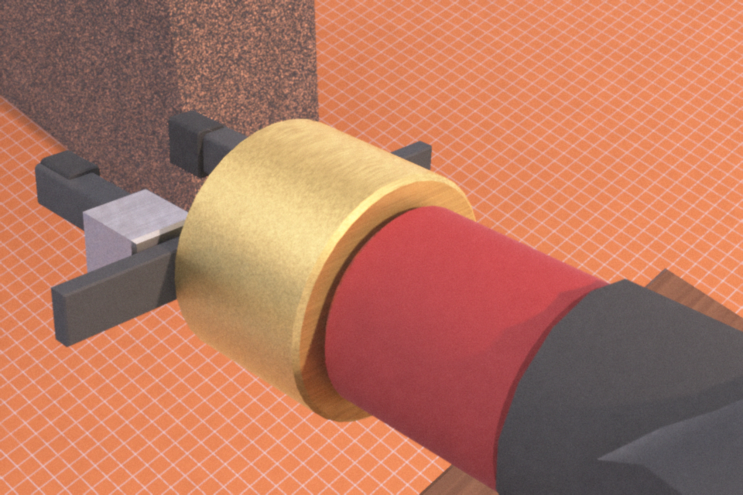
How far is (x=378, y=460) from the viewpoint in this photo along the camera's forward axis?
1.492 m

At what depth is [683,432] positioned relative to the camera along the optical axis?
0.804ft

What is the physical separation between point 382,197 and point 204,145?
0.107 meters

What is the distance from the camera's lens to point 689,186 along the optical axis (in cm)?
178.7

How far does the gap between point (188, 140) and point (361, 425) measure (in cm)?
114.4

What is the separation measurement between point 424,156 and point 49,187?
11.2cm

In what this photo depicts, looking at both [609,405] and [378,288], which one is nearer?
[609,405]

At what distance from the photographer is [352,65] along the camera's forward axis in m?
1.953

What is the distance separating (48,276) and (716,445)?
59.75 inches

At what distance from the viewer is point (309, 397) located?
0.322 m

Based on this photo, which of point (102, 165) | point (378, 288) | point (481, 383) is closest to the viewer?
point (481, 383)

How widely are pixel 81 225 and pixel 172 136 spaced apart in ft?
0.174

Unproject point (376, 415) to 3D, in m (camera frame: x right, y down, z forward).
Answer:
(0.001, 0.041, 0.316)

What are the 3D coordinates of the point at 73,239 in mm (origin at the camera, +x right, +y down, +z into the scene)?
(-393, -11, 1718)

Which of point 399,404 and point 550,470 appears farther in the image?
point 399,404

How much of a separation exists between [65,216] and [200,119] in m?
0.057

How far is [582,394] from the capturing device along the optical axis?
10.48 inches

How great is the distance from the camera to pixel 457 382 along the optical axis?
0.287m

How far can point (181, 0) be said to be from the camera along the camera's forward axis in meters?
1.402

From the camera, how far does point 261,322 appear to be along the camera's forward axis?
12.50 inches

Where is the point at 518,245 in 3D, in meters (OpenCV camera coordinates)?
(0.035, 0.000, 0.308)

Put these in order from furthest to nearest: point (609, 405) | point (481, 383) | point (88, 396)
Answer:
1. point (88, 396)
2. point (481, 383)
3. point (609, 405)

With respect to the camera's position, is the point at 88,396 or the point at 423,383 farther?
the point at 88,396
